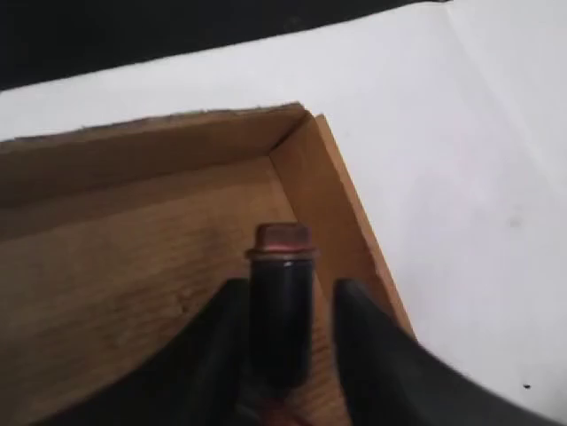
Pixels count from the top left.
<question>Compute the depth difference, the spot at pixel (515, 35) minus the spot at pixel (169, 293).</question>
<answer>About 6.8 inches</answer>
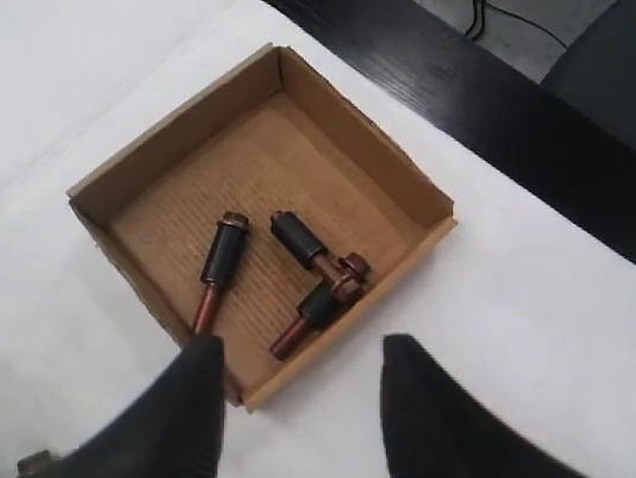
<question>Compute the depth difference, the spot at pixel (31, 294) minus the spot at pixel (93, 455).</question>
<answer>About 10.1 inches</answer>
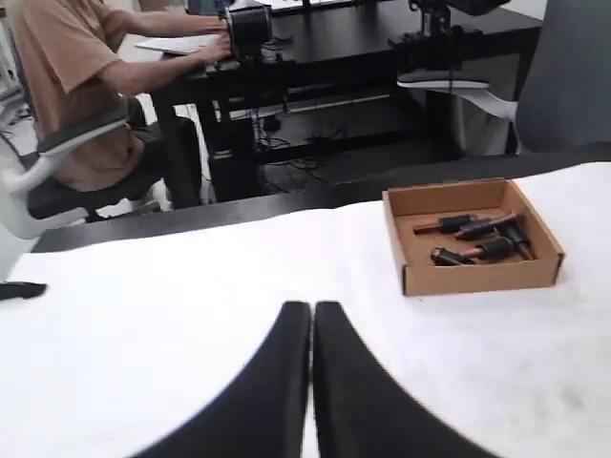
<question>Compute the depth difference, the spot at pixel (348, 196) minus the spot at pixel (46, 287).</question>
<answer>About 4.2 inches</answer>
